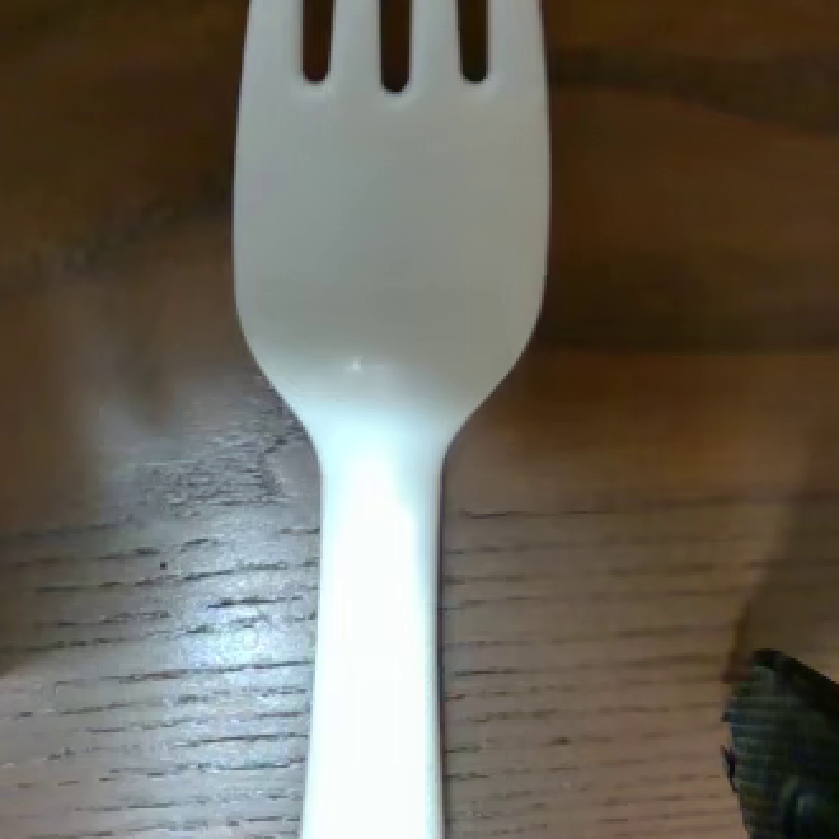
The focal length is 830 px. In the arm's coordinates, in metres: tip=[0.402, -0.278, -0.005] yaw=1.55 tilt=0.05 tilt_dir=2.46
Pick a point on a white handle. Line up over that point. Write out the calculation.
White handle: pixel (375, 809)
Spot straight below the gripper: (333, 684)
Offset right in the image ≈ 0.005 m
Offset up in the image ≈ -0.021 m
Image right, in the arm's axes = (cos(yaw), sin(yaw)) = (cos(1.55), sin(1.55)) = (0.021, 1.000)
Image up, in the arm's axes = (-sin(yaw), cos(yaw)) = (-1.000, 0.021)
Move = offset right × image right + offset up × image up = 0.005 × (0.021, 1.000) + (-0.021) × (-1.000, 0.021) = (0.021, 0.005) m
New position = tip + move = (0.402, -0.278) + (0.021, 0.005) = (0.423, -0.273) m
Distance to move = √(0.021² + 0.005²) = 0.022 m
Already lined up (within 0.02 m)? 0.022 ≥ 0.02, so no
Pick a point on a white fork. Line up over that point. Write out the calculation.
White fork: pixel (390, 181)
Spot straight below the gripper: (333, 684)
Offset right in the image ≈ 0.005 m
Offset up in the image ≈ 0.059 m
Image right, in the arm's axes = (cos(yaw), sin(yaw)) = (cos(1.55), sin(1.55)) = (0.021, 1.000)
Image up, in the arm's axes = (-sin(yaw), cos(yaw)) = (-1.000, 0.021)
Move = offset right × image right + offset up × image up = 0.005 × (0.021, 1.000) + 0.059 × (-1.000, 0.021) = (-0.059, 0.006) m
New position = tip + move = (0.402, -0.278) + (-0.059, 0.006) = (0.343, -0.272) m
Distance to move = √((-0.059)² + 0.006²) = 0.059 m
Already lined up (within 0.02 m)? 0.059 ≥ 0.02, so no
